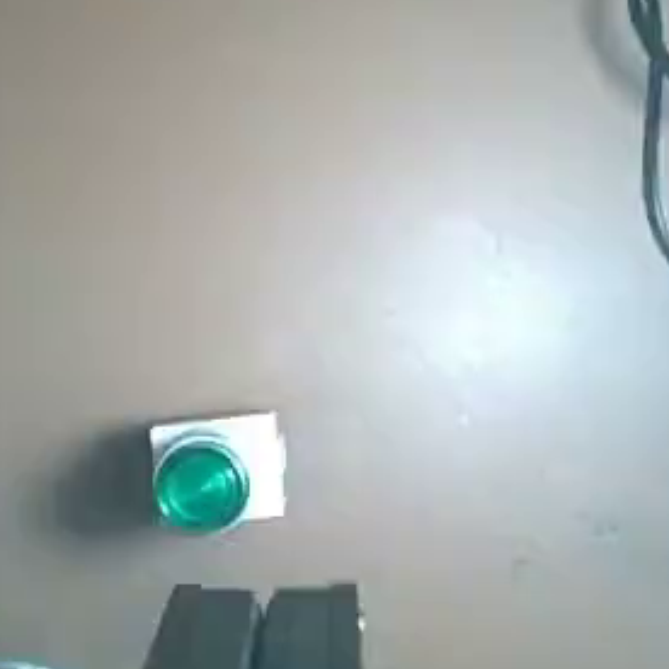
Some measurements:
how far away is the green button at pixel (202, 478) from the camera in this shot 9.6 inches
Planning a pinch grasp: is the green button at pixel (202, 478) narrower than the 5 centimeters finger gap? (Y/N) Y
